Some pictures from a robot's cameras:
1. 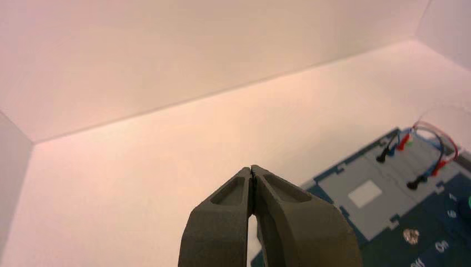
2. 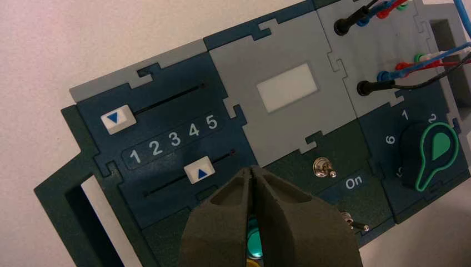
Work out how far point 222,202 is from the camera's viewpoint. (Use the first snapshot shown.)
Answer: 90 millimeters
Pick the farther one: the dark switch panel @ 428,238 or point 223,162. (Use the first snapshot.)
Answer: point 223,162
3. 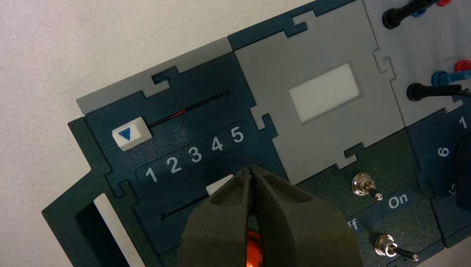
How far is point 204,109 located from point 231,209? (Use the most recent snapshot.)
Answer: 81 millimeters
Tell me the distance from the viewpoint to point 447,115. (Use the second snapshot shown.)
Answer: 230 millimeters
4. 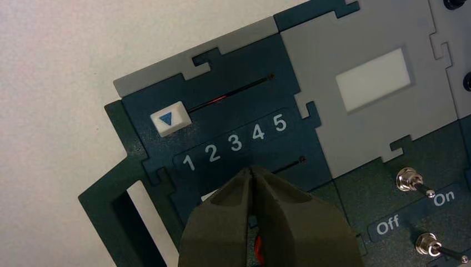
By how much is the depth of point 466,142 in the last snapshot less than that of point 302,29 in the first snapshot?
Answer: 428 millimeters
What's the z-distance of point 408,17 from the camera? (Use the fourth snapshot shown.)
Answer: 150 millimeters
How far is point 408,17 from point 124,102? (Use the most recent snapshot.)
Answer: 180 millimeters
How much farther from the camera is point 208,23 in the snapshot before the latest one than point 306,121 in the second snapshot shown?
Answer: 33 millimeters
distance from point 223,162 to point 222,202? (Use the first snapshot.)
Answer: 411 millimeters
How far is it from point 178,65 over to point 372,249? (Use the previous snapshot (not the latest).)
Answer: 192 millimeters
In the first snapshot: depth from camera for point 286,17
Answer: 556 millimeters
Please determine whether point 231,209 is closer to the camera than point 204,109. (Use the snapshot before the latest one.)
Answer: yep
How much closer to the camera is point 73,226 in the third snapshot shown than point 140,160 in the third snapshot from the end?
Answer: 26 millimeters
